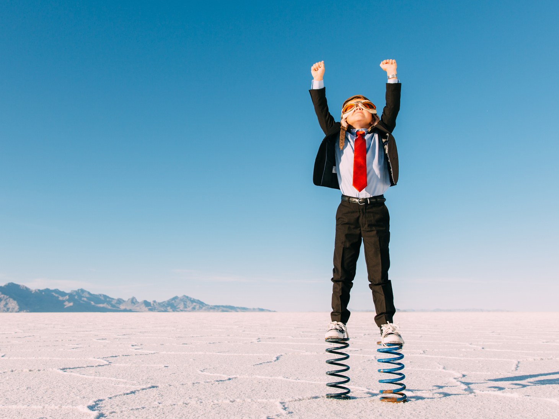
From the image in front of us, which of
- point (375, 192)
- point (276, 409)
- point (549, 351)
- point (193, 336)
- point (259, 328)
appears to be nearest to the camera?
point (276, 409)

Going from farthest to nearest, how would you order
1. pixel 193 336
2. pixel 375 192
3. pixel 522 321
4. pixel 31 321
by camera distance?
pixel 522 321 > pixel 31 321 > pixel 193 336 > pixel 375 192

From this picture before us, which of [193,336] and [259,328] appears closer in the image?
[193,336]

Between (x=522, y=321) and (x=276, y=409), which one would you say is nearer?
(x=276, y=409)

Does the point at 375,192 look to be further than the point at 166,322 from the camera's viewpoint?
No

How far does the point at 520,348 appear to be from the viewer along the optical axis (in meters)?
4.62

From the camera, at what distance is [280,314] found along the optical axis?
1813 centimetres

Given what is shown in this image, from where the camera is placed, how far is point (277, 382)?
256 centimetres

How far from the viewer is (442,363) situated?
3.44m

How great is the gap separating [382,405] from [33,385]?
1.92 m

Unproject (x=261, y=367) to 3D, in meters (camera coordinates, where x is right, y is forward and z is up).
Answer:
(-0.14, 3.15, -1.15)

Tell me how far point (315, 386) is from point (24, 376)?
5.96ft

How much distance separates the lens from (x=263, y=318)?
12.6 meters

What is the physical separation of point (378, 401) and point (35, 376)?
2.11 m

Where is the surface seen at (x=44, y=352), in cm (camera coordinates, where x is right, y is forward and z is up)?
(-216, 391, -130)

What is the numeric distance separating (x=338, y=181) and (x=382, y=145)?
324mm

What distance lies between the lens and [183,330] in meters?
7.09

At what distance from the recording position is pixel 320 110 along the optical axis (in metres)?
2.52

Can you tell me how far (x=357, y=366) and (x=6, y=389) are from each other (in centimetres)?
228

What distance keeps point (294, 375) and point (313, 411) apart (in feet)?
3.10

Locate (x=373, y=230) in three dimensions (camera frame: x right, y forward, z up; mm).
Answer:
(493, 2248, -106)

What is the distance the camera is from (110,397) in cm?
212

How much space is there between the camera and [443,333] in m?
6.70
